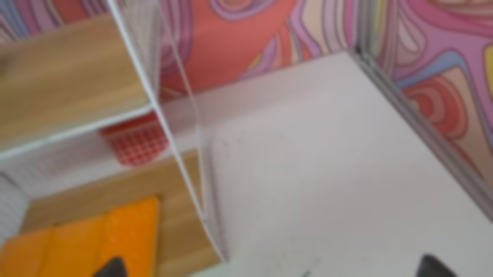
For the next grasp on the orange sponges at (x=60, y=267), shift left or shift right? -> left
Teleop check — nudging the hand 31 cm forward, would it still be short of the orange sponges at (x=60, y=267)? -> No
